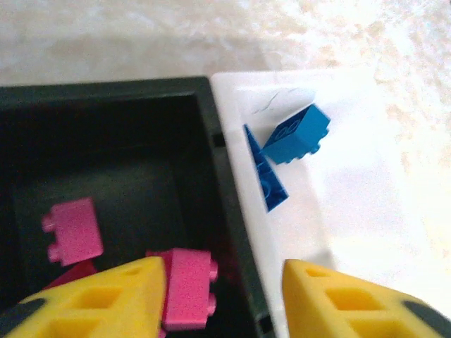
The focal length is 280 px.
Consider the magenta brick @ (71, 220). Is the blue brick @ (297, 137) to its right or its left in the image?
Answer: right
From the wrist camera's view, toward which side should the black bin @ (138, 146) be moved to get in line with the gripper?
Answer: right
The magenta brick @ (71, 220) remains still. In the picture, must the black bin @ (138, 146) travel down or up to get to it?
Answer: down
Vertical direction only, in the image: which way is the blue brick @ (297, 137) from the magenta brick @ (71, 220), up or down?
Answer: up
